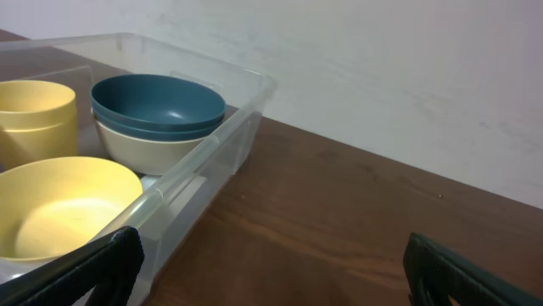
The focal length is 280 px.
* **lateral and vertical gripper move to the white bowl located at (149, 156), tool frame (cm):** 14 left / 7 down
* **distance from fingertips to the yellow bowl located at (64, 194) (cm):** 26
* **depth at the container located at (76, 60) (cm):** 36
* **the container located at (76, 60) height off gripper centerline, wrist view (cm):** 3 up
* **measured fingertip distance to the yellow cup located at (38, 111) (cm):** 27
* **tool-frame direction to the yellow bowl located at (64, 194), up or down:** down
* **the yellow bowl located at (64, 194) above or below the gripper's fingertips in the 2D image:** above
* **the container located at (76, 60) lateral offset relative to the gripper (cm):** 26 left
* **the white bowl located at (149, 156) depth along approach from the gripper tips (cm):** 22
